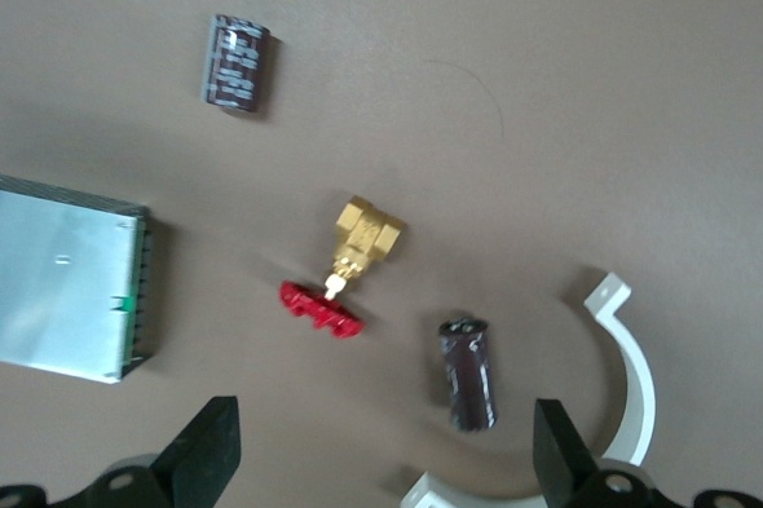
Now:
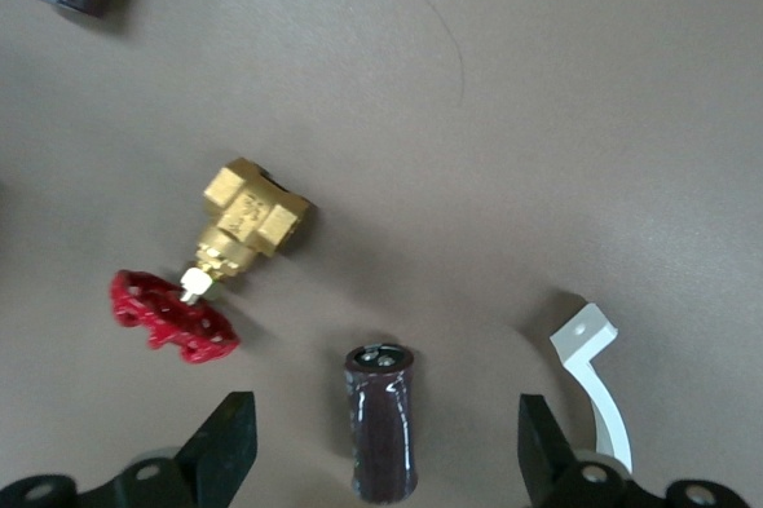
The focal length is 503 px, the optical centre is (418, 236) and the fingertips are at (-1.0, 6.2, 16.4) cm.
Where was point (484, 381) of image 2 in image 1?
[538, 338]
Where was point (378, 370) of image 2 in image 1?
[463, 334]
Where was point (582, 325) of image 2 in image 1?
[606, 288]
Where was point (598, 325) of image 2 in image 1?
[617, 286]
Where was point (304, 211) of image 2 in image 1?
[402, 228]
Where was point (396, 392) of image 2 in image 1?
[477, 349]
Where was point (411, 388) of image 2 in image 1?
[488, 346]
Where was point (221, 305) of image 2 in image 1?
[346, 301]
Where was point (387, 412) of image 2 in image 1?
[472, 365]
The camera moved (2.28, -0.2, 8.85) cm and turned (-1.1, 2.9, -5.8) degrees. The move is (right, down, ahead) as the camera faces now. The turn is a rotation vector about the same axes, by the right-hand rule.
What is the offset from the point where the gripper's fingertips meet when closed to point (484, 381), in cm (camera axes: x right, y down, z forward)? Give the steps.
Same point in image 1: (538, 338)
Lens distortion: small
Corrected for the turn = (538, 338) rotated by (1.1, -2.9, 5.8) degrees = (501, 337)
Shift in y = 337 − 381 = -44 px
Pixels from centre = 337 − 236 = 101 px
Depth = (focal length × move down − pixels from centre × move ahead) ÷ shift = (503 × (-0.2) − 101 × 8.85) ÷ (-44) = (-100.6 − 893.85) ÷ (-44) = -994.45 ÷ (-44) = 22.6 cm
Right of the camera = (x − centre x) × depth ÷ focal length = (484 − 418) × 22.6 ÷ 503 = 3.0 cm
Down from the camera = (y − centre y) × depth ÷ focal length = (381 − 236) × 22.6 ÷ 503 = 6.5 cm
Offset = (right, down, depth) − fingertips = (3.0, 6.5, 22.6) − (-1.0, 6.2, 16.4) = (4.0, 0.3, 6.2) cm
Between the fingers? no
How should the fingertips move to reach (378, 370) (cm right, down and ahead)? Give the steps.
Same point in image 1: (463, 334)
Lens distortion: small
Corrected for the turn = (463, 334) rotated by (1.1, -2.9, 5.8) degrees = (428, 327)
Shift in x = 428 − 378 = 50 px
Pixels from centre = 428 − 418 = 10 px
Depth = (focal length × move right − pixels from centre × move ahead) ÷ shift = (503 × 2.28 − 10 × 8.85) ÷ 50 = (1146.84 − 88.5) ÷ 50 = 1058.34 ÷ 50 = 21.2 cm
Right of the camera = (x − centre x) × depth ÷ focal length = (378 − 418) × 21.2 ÷ 503 = -1.7 cm
Down from the camera = (y − centre y) × depth ÷ focal length = (370 − 236) × 21.2 ÷ 503 = 5.6 cm
Offset = (right, down, depth) − fingertips = (-1.7, 5.6, 21.2) − (-1.0, 6.2, 16.4) = (-0.7, -0.6, 4.8) cm
Between the fingers? no
